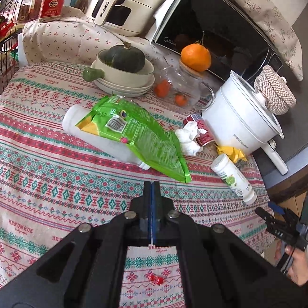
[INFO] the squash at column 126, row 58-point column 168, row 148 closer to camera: point column 168, row 148
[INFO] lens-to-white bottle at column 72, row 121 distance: 19.2 cm
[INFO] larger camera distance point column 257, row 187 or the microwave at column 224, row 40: point column 257, row 187
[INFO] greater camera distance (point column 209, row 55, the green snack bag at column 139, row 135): point column 209, row 55
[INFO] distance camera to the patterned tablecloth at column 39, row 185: 15.8 cm
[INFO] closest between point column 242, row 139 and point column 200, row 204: point column 200, row 204
